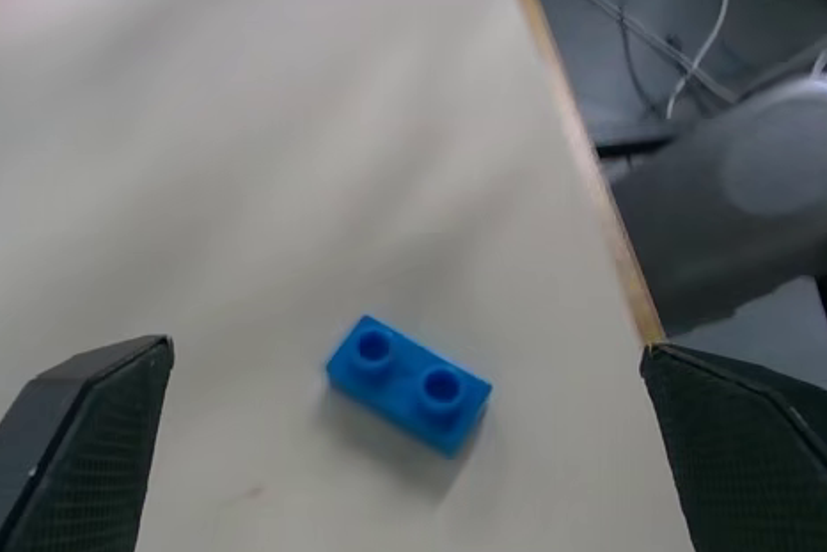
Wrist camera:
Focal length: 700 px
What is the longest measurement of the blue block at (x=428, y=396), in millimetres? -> 32 mm.
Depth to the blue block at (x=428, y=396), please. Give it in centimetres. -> 14.1 cm.
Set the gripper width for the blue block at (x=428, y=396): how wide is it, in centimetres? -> 1.7 cm.
